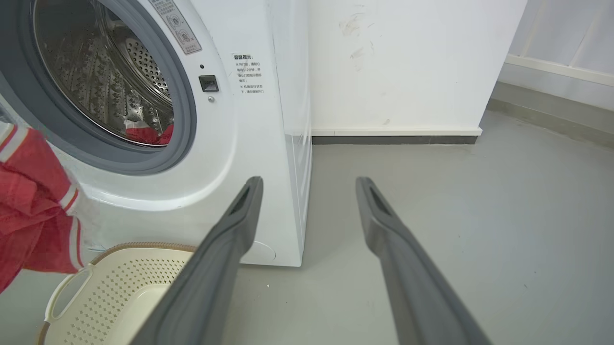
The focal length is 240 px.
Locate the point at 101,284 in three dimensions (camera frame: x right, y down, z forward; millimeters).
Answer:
(-444, 253, 497)

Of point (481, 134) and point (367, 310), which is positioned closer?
point (367, 310)

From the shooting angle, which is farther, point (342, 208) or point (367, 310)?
point (342, 208)

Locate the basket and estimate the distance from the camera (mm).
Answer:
(120, 287), 537 mm

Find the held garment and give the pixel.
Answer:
(33, 211)

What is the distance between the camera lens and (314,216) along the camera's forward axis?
749 millimetres

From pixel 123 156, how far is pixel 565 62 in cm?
180.0

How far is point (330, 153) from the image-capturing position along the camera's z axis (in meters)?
1.012

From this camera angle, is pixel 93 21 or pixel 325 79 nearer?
pixel 93 21

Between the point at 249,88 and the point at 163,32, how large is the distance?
0.124 m

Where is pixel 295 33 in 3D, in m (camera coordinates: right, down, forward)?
(-0.017, -0.254, 0.438)

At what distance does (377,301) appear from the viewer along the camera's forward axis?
0.538 metres

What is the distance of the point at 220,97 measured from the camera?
0.328m

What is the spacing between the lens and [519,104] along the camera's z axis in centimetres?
112.1

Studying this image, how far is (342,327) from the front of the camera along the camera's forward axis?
0.500 metres

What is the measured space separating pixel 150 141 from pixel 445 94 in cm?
95.7

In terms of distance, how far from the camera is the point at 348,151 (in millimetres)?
1013

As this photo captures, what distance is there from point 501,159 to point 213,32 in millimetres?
1079

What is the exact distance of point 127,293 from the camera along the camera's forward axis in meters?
0.551
